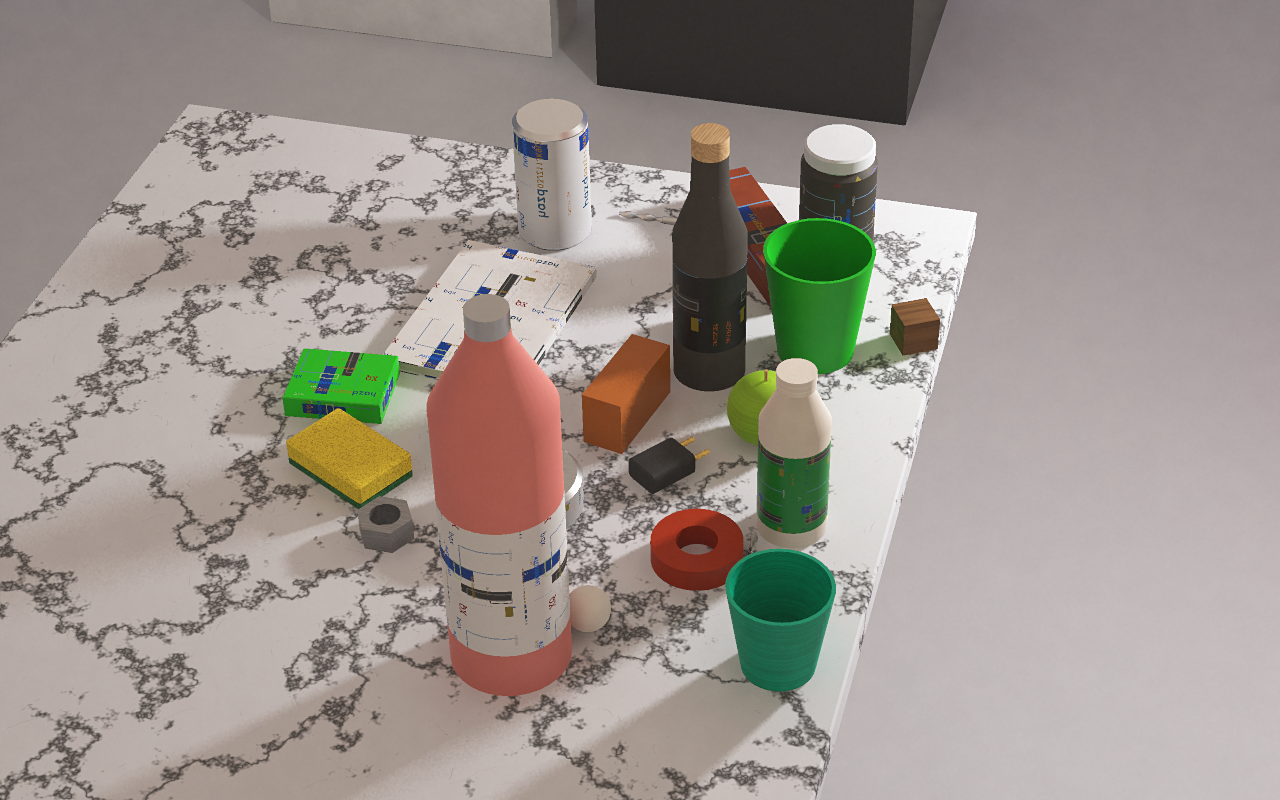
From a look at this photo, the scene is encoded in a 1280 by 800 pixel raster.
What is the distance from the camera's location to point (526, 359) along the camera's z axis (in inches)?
58.77

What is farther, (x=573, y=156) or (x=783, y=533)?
(x=573, y=156)

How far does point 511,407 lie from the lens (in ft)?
4.86

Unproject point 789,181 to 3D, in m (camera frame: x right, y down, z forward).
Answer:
(0.242, -0.353, 3.724)

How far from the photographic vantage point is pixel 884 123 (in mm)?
3854

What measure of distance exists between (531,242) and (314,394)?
0.925 feet

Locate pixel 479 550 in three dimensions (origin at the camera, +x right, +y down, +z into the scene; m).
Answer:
(-0.108, 0.101, 1.545)

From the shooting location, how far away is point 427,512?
70.21 inches

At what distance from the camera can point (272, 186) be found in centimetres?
213.6

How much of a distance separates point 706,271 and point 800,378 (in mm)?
185

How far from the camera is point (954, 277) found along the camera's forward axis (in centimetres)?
200.9

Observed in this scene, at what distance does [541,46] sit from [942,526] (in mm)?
1354

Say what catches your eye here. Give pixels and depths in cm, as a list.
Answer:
- block (626,393): 181.5 cm

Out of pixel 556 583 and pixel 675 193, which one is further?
pixel 675 193

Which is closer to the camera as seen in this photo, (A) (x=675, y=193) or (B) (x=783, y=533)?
(B) (x=783, y=533)

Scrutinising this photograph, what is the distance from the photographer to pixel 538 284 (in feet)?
6.54

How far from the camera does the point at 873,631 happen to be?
2931 millimetres

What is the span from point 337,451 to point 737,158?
206.2 cm
